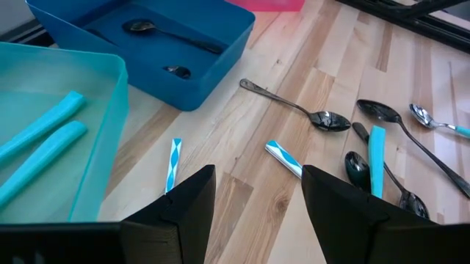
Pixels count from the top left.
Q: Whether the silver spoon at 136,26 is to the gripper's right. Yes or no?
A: no
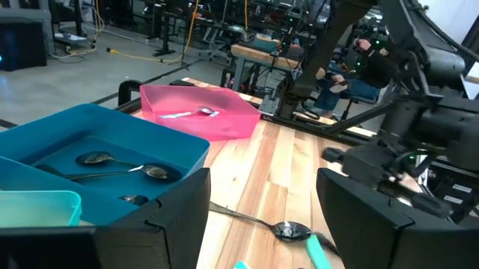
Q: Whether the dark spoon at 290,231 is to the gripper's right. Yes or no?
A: yes
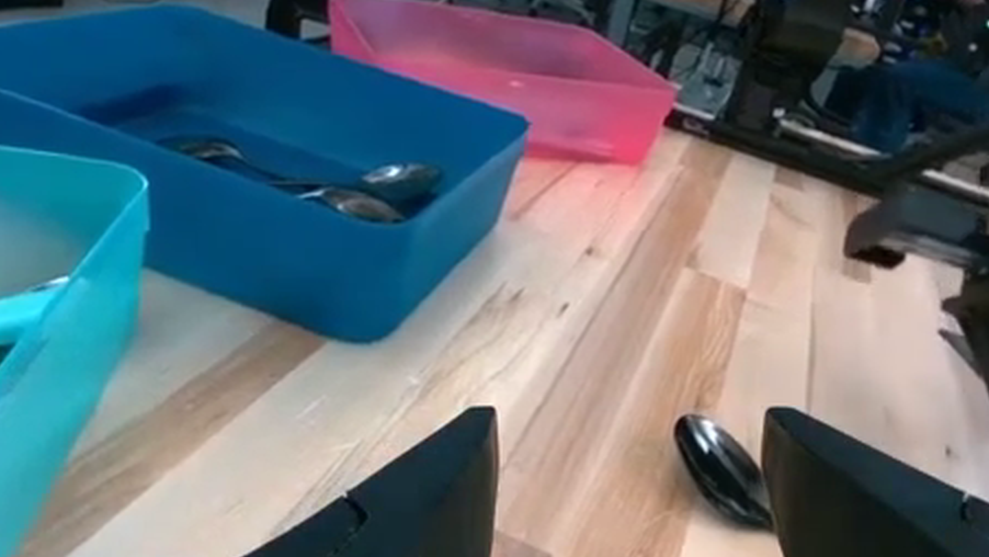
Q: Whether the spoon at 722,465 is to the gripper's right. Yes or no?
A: yes
